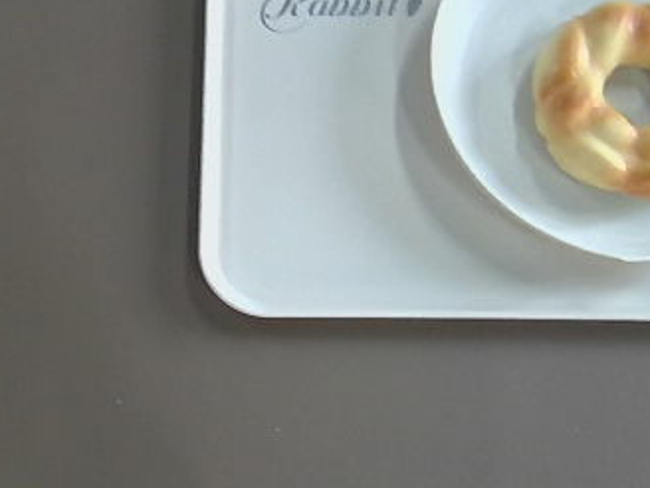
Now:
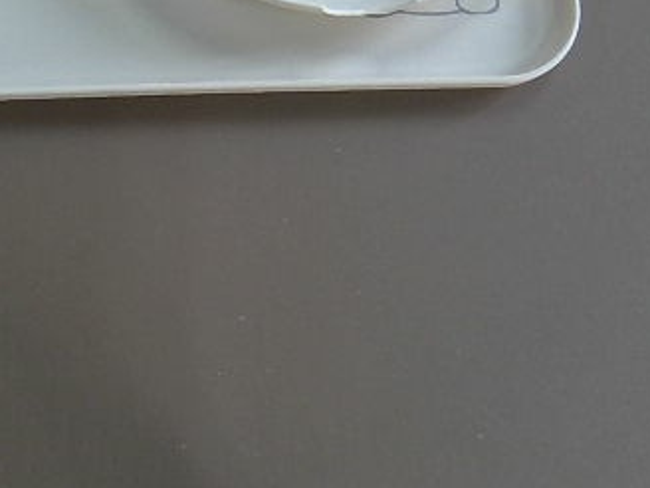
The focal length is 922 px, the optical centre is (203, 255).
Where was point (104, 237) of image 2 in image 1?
[423, 439]
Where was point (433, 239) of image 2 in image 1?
out of view
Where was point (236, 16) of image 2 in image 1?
[532, 251]
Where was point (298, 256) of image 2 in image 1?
[590, 464]
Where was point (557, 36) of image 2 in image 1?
out of view
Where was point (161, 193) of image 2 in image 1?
[471, 403]
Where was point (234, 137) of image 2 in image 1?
[532, 356]
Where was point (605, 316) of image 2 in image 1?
out of view
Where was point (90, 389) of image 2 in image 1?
out of view
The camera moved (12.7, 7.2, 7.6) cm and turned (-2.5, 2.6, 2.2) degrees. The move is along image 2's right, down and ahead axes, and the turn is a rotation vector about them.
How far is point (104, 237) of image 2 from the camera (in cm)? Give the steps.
Match in image 1: (423, 439)
Lens distortion: small
Corrected for the turn = (423, 439) rotated by (2.5, -2.6, -2.2) degrees = (384, 388)
Parallax in x = 384 - 104 = 280 px
Pixels from centre = 384 - 203 = 181 px
Depth = (focal length * move right - pixels from centre * move ahead) / parallax = (922 * 12.7 - 181 * 7.6) / 280 = (11709.4 - 1375.6) / 280 = 10333.8 / 280 = 36.9 cm
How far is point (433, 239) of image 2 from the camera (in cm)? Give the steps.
Match in image 1: out of view, so can't triangulate
Depth by eye: about 37.3 cm
